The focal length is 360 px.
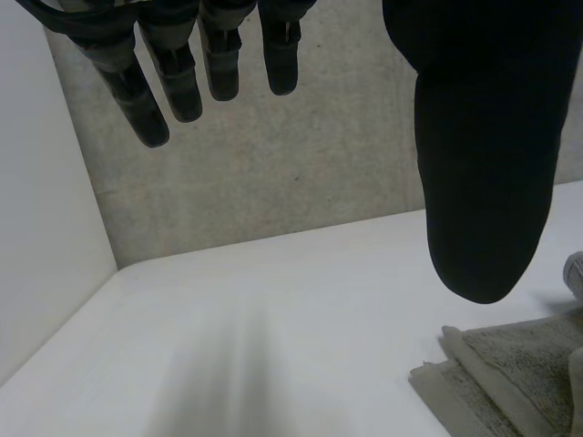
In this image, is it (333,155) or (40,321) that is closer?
(40,321)

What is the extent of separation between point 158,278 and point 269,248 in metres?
0.183

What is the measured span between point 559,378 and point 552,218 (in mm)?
382

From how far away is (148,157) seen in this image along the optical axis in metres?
0.630

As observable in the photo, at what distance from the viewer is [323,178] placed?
2.180 feet

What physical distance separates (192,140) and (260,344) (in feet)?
1.362

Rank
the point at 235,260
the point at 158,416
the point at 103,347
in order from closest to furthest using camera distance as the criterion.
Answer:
the point at 158,416 < the point at 103,347 < the point at 235,260

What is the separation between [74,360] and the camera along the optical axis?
37.2cm

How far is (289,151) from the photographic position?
647 millimetres

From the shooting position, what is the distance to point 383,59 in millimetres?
621

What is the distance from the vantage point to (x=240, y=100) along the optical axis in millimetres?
618

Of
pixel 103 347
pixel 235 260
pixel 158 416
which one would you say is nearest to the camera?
pixel 158 416

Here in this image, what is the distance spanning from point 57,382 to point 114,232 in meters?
0.357

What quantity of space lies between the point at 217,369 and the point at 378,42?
57.4cm

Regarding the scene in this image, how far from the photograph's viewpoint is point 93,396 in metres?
0.307

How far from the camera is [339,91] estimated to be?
62.8 cm

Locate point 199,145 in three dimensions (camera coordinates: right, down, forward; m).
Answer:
(-0.165, -0.135, 0.631)

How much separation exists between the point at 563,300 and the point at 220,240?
521 mm

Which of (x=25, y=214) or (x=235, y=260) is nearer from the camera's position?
(x=25, y=214)

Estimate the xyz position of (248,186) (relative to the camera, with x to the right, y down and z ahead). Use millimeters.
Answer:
(-81, -65, 656)

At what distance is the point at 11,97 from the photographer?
46.1 cm

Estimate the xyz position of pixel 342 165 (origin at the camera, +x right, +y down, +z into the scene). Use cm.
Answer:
(9.3, -10.4, 66.1)

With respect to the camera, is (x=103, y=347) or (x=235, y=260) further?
(x=235, y=260)
